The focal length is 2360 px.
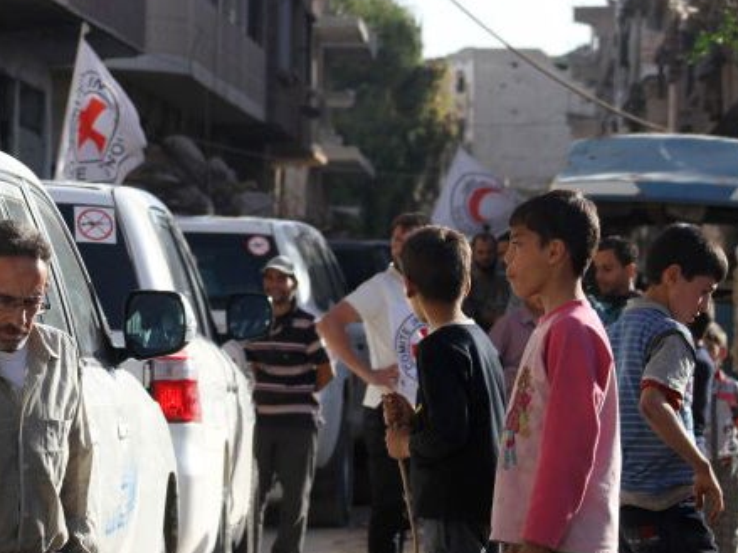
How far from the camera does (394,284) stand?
1067cm

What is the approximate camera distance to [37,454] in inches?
211

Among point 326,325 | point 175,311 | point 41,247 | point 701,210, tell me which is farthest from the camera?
point 701,210

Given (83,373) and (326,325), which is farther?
(326,325)

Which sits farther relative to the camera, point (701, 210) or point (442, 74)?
point (442, 74)

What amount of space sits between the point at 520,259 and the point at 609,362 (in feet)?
1.15

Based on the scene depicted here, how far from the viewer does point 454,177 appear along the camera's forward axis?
77.6 feet

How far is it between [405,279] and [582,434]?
1578 millimetres

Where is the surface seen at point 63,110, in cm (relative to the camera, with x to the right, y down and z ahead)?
(-369, -201, 2839)

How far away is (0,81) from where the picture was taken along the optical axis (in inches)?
998

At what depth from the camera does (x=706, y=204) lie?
21.0 m

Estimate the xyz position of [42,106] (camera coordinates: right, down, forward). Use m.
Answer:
(-3.78, -1.97, 27.29)

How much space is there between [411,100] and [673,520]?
218 ft

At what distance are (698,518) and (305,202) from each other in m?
53.4

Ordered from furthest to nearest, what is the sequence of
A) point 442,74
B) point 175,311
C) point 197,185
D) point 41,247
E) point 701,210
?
point 442,74
point 197,185
point 701,210
point 175,311
point 41,247

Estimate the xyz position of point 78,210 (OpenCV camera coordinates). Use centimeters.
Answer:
(-120, -27, 975)

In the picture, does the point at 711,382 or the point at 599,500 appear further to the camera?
the point at 711,382

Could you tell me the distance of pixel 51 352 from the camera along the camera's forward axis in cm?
547

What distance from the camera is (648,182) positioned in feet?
69.2

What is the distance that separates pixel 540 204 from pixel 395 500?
4722mm

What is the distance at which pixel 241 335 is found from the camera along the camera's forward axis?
11.1m

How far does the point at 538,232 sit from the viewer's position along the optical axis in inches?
229

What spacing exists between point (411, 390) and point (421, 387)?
12.4ft
